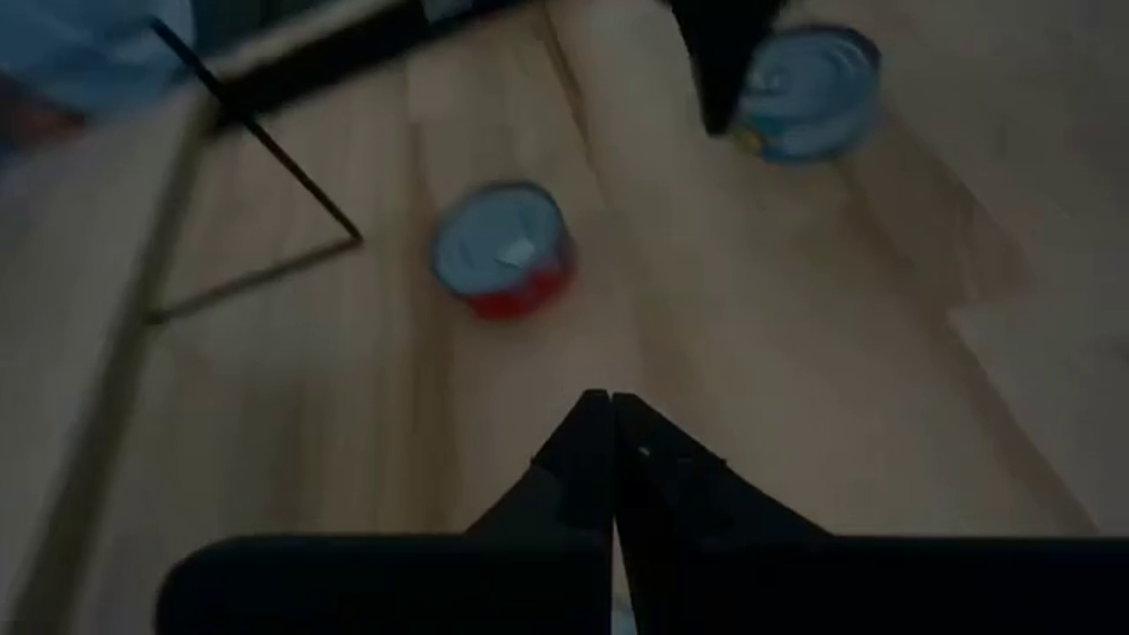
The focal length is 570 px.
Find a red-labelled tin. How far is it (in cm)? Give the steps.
Location: (503, 249)
Edge pixels: (448, 287), (560, 213)
Apparent size = √((560 - 448)² + (287 - 213)²) = 134 px
Physical size ≈ 7.8 cm
Depth = focal length × physical size / apparent size = 570 × 7.8 / 134 = 33.2 cm
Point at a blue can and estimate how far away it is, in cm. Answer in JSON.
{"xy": [808, 94], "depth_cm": 32.7}
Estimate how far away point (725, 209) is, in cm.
34.0
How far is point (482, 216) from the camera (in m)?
0.353
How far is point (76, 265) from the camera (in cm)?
24.7
